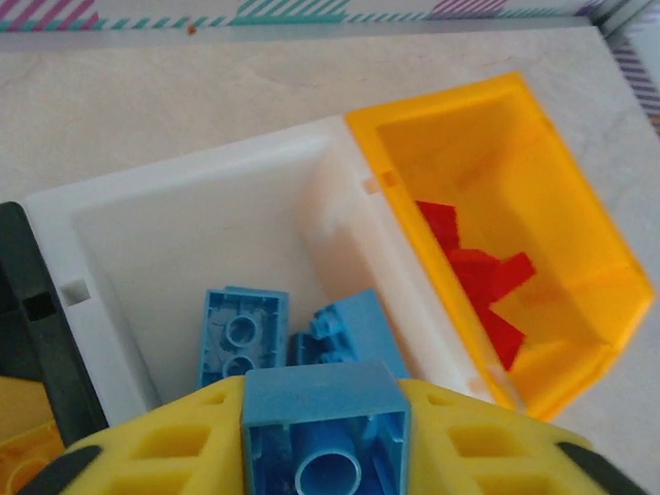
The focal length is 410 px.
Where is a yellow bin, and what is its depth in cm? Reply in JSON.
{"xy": [455, 119], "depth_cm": 21.5}
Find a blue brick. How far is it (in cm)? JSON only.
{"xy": [326, 438], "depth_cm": 7.8}
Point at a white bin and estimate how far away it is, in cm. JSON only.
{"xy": [185, 222], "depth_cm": 17.3}
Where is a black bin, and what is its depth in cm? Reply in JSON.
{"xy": [29, 330], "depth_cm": 11.3}
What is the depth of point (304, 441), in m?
0.079
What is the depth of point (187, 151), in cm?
22.9
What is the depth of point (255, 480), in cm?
7.7
